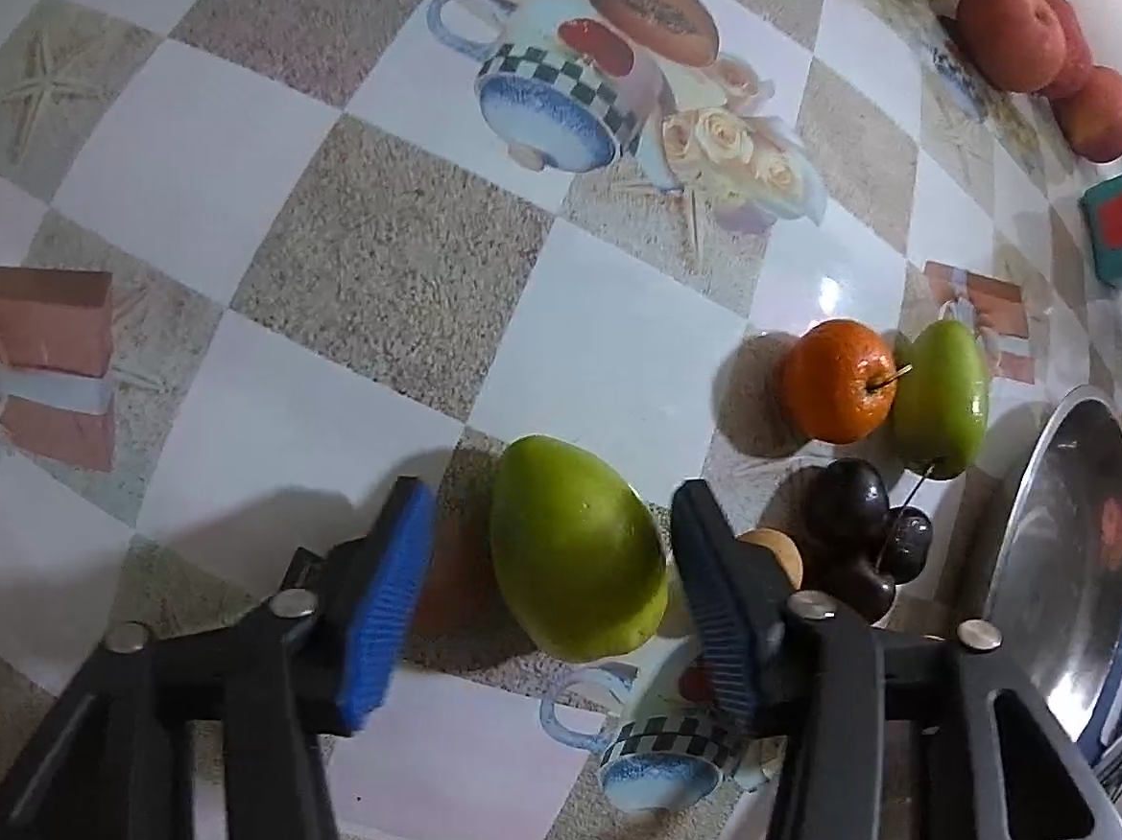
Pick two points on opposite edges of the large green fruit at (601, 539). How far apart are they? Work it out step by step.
Physical size ≈ 3.7 cm
Opposite edges: (492, 562), (661, 527)
Size in pixels = √((661 − 492)² + (562 − 527)²) = 173 px
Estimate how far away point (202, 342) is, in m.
0.127
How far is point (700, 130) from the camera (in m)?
0.179
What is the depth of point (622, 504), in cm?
11.8
